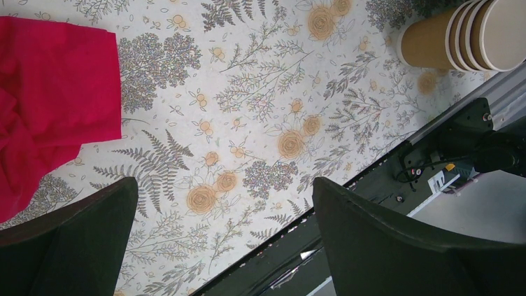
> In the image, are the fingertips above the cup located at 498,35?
no
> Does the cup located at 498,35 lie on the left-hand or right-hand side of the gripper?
right
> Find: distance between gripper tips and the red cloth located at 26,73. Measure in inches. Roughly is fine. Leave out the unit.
11
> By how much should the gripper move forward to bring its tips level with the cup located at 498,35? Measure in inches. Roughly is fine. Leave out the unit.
9
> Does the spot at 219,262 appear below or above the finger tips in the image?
below
